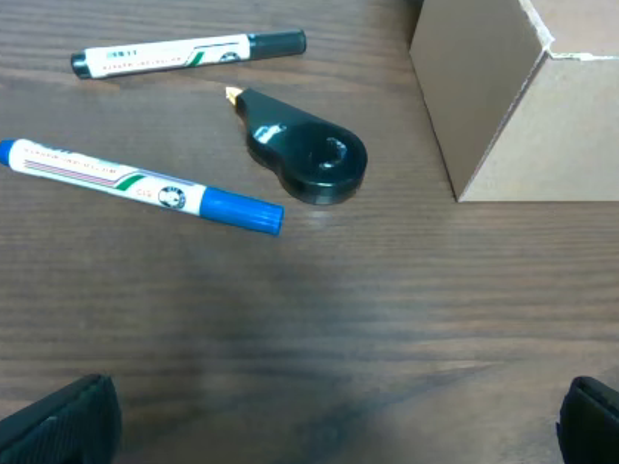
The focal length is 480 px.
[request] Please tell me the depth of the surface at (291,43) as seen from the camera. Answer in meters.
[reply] 0.309m
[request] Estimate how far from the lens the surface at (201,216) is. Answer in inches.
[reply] 9.5in
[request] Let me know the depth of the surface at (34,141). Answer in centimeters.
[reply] 25.7cm
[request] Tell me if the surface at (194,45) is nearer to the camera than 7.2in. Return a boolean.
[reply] False
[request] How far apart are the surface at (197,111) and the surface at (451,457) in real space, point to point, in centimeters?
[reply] 22.1cm
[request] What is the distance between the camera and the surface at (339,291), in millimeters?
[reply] 226mm
